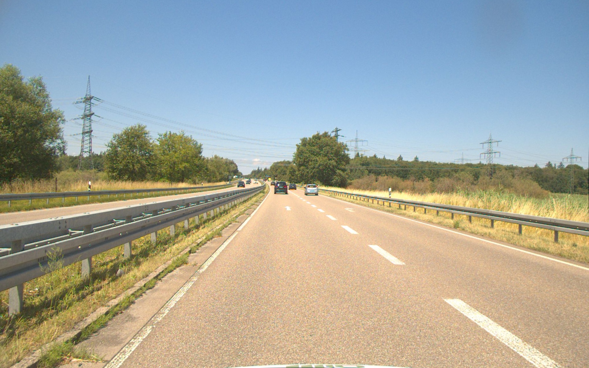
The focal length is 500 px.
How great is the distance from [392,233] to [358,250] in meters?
4.47

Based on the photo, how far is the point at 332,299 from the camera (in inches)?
260

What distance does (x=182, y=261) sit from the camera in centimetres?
916

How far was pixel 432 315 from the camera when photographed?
5978 millimetres

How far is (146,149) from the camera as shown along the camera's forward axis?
7592 centimetres

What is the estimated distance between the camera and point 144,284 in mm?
7021

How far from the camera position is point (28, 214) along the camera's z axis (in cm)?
2157

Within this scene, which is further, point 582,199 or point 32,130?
point 32,130

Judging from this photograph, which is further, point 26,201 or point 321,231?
point 26,201

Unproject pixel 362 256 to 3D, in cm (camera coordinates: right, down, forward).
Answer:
(135, 155, 1065)

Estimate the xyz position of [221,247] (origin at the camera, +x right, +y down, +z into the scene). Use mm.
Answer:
(-1859, 1502, 11797)

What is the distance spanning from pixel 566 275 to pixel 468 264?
5.78 feet

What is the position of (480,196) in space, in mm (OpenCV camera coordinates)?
(9773, 798, 26742)

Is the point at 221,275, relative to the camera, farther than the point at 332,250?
No

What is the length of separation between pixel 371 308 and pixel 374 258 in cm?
423

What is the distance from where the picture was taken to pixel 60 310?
223 inches

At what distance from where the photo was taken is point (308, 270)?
8.89 m

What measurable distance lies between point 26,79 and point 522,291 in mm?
46992

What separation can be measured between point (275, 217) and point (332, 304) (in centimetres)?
1646

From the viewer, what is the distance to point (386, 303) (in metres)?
6.45

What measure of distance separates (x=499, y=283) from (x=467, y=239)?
6.99m

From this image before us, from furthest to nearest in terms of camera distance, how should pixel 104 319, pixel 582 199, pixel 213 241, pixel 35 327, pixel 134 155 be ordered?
pixel 134 155, pixel 582 199, pixel 213 241, pixel 104 319, pixel 35 327

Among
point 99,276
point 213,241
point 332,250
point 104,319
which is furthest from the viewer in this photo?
point 213,241
